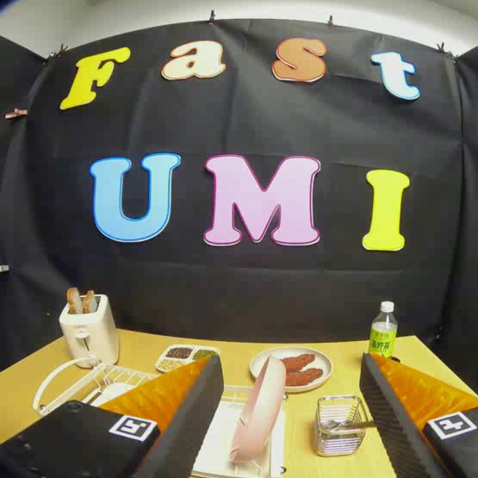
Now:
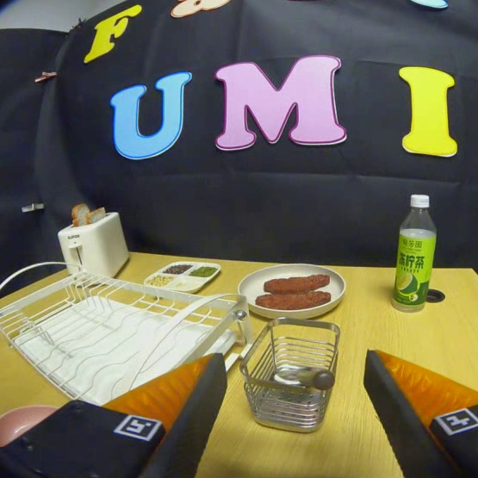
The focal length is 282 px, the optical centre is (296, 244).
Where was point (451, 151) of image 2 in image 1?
[400, 245]
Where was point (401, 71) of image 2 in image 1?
[369, 175]
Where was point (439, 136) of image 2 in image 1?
[392, 234]
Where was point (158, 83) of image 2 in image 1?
[145, 161]
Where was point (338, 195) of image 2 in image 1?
[308, 285]
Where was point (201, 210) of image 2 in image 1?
[186, 295]
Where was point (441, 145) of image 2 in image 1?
[392, 242]
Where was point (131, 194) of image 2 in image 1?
[110, 274]
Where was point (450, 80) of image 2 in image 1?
[406, 181]
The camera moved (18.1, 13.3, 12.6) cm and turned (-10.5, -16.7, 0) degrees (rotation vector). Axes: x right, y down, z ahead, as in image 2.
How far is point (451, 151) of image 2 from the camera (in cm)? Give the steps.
Same point in image 1: (400, 245)
Lens distortion: too large to triangulate
Estimated depth ≈ 63.7 cm
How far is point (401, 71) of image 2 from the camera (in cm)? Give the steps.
Same point in image 1: (369, 175)
Lens distortion: too large to triangulate
Estimated depth ≈ 58.3 cm
